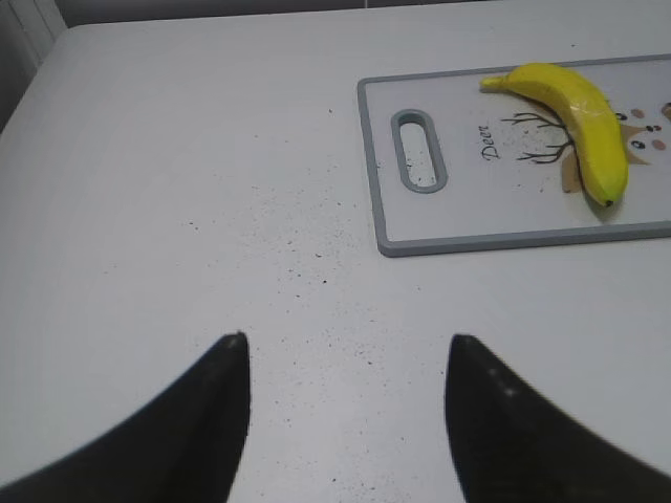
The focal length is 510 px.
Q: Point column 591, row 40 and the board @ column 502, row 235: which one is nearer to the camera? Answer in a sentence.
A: Of point column 591, row 40 and the board @ column 502, row 235, the shallower in depth is the board @ column 502, row 235.
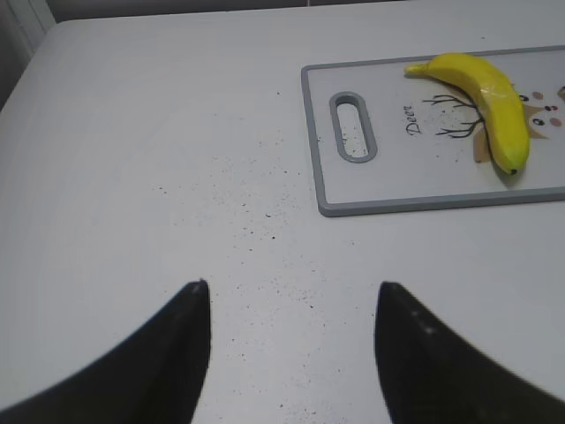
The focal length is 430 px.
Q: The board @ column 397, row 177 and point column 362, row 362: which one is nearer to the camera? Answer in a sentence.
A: Of the board @ column 397, row 177 and point column 362, row 362, the shallower in depth is point column 362, row 362.
